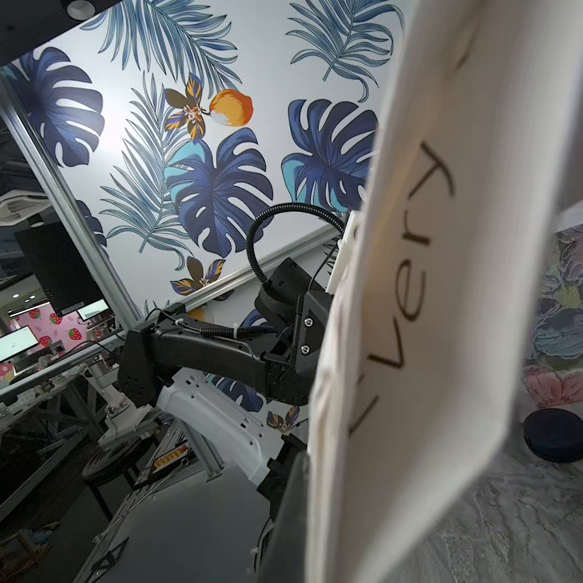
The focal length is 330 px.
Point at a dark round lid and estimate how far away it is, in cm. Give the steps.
Location: (557, 438)
Opposite edges: (556, 408), (556, 462)
Size in the image = 462 - 408 = 54 px
True size ≈ 7.8 cm
Depth = focal length · true size / size in the image = 330 · 7.8 / 54 = 47.7 cm
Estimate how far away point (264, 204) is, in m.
0.720
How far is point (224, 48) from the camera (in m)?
0.656
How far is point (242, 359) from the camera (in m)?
0.414
